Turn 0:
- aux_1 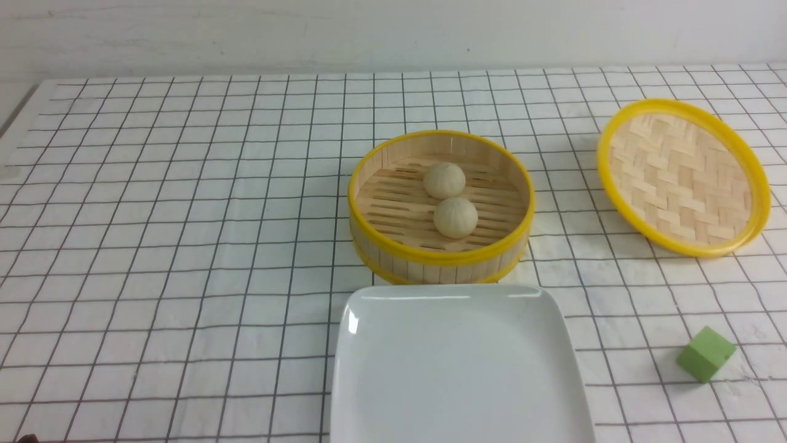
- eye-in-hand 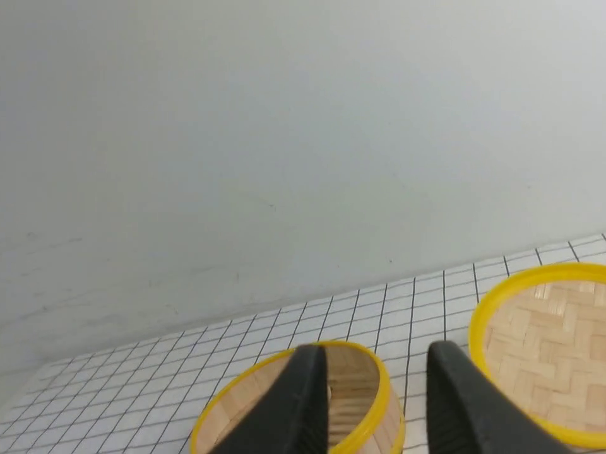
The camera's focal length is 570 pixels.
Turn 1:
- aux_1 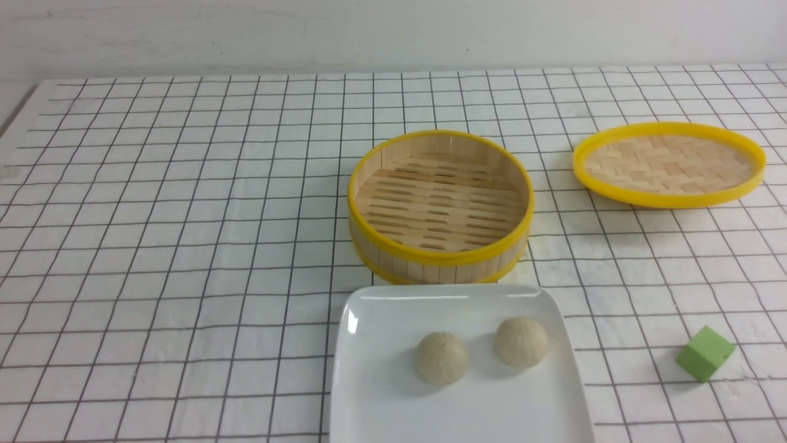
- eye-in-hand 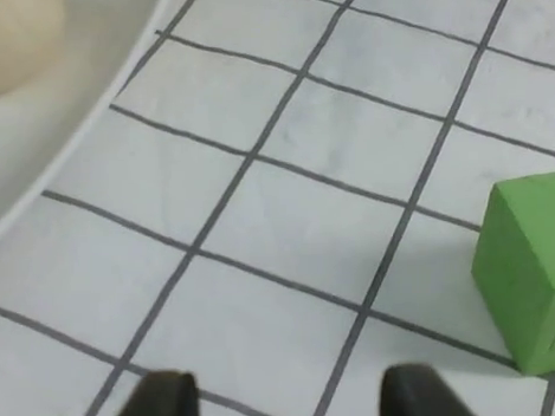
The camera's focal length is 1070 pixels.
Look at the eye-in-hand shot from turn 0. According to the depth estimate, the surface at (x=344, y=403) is 644 millimetres from the camera.
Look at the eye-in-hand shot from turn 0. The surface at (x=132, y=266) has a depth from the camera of 1052 millimetres.
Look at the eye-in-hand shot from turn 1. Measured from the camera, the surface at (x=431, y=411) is 104 millimetres away.
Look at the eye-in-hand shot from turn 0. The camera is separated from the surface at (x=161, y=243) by 1011 millimetres.
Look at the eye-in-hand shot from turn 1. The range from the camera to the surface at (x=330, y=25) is 356 millimetres.
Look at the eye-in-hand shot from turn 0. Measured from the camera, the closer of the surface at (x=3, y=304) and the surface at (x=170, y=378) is the surface at (x=170, y=378).
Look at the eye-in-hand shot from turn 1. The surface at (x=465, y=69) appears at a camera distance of 344 millimetres.
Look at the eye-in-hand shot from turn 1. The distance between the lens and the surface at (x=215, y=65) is 339 millimetres.
